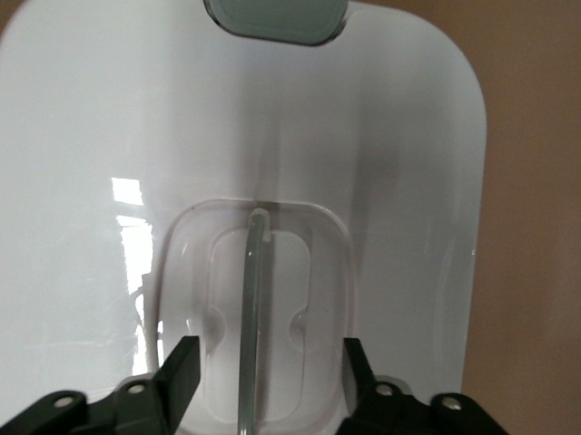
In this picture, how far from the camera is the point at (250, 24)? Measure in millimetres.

192 millimetres.

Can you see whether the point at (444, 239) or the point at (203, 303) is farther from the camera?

The point at (444, 239).

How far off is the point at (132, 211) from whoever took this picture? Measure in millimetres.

189 millimetres.

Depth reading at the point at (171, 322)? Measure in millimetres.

198 millimetres.

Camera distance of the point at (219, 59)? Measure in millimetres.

192 millimetres.

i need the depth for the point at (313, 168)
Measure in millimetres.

209 millimetres.

